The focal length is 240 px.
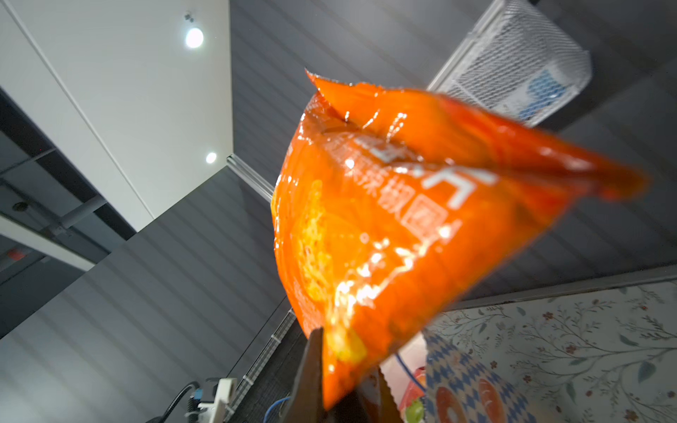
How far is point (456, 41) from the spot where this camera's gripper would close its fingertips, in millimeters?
440

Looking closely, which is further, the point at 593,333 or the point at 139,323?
the point at 139,323

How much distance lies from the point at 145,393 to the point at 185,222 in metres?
0.456

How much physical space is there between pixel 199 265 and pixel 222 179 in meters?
0.320

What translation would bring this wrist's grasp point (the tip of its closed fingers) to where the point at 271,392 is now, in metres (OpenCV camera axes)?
(-0.162, 0.471, 0.614)

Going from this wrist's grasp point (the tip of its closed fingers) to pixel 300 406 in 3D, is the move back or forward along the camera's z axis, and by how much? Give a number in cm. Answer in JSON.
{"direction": "back", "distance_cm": 3.5}

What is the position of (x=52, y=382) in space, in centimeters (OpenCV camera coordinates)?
(-66.3, 40.2, 57.3)

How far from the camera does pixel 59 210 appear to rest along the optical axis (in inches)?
78.96

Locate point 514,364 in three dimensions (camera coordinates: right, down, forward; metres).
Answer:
(0.378, 0.297, 0.474)

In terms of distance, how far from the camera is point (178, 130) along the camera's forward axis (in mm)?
1800

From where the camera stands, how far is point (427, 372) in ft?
0.236

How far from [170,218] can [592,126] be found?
104.2 cm

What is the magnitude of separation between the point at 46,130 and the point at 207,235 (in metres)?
1.339

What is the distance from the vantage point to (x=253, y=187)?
0.963m

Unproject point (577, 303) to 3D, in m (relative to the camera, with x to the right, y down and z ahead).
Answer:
(0.477, 0.173, 0.449)

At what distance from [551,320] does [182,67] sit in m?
2.034

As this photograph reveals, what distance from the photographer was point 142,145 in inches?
67.46

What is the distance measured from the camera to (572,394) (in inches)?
14.75

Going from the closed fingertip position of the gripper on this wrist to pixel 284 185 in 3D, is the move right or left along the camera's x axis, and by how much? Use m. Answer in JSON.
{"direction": "left", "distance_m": 0.020}

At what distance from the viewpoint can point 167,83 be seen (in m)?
1.537

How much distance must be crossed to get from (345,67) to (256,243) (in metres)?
0.636

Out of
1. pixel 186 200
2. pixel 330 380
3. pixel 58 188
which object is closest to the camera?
pixel 330 380

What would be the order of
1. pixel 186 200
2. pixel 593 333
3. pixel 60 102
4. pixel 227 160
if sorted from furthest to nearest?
pixel 60 102 > pixel 227 160 > pixel 186 200 > pixel 593 333

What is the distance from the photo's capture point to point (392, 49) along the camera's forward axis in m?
0.417

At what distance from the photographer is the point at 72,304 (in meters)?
0.641

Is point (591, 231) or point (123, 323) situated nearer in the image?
point (591, 231)
